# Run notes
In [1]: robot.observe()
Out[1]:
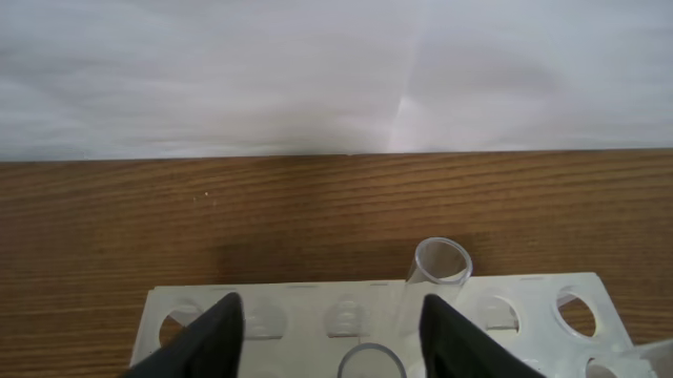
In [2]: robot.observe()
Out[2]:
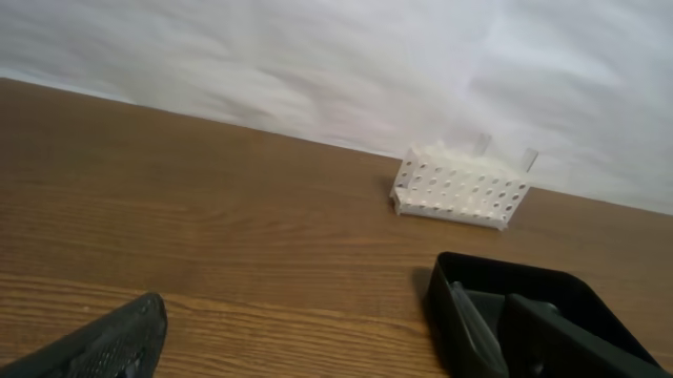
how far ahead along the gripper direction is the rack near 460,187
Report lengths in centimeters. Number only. 36.5
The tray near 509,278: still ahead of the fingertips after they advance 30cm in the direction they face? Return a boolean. False
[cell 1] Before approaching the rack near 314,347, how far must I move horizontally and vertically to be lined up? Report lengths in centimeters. left: 0.6, down: 3.0
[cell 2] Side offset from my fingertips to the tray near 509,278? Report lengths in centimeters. right: 19.3
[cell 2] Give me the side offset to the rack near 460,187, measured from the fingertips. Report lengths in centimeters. right: 17.3
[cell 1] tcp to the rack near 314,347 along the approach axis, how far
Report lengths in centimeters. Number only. 1.3
